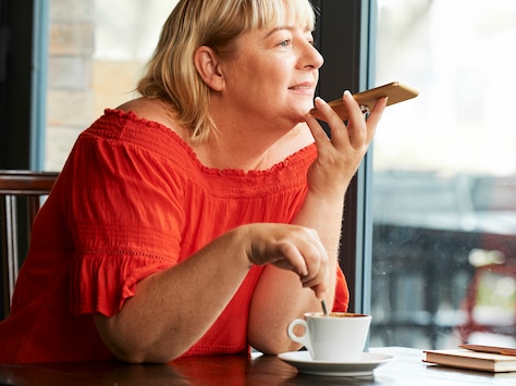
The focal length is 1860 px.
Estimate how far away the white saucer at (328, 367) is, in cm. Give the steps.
Edges: (278, 358), (392, 360)
Actual size: about 14.8 cm
Size in pixels = sqrt((392 - 278)^2 + (360 - 358)^2) = 114 px
Depth = focal length * actual size / size in pixels = 1860 * 14.8 / 114 = 241.5 cm
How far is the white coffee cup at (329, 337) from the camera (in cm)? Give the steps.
Edges: (287, 333), (367, 337)
Actual size: about 10.5 cm
Size in pixels = sqrt((367 - 287)^2 + (337 - 333)^2) = 80 px
Depth = focal length * actual size / size in pixels = 1860 * 10.5 / 80 = 244.1 cm
